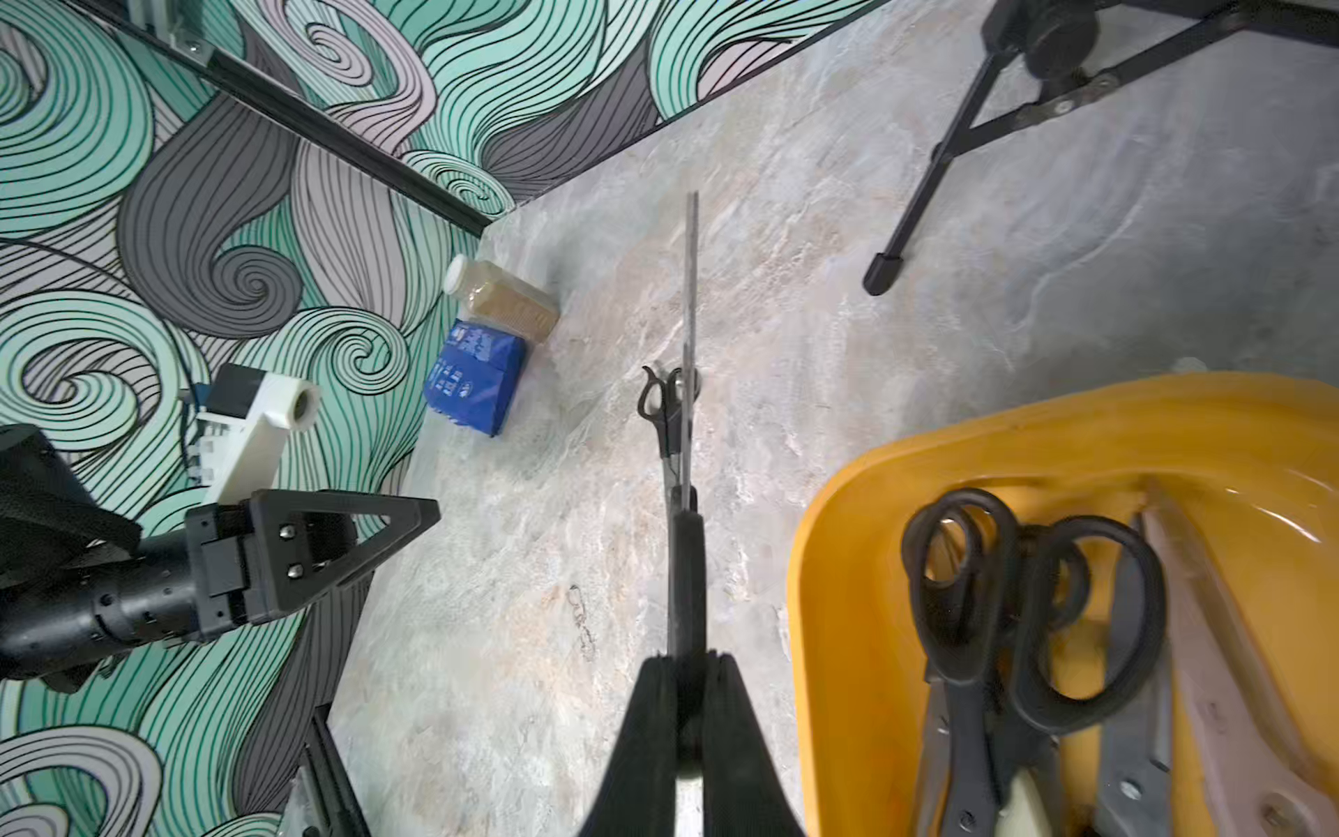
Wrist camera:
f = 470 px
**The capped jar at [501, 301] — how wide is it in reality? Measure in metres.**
0.054 metres.

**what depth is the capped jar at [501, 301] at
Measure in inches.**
18.2 inches.

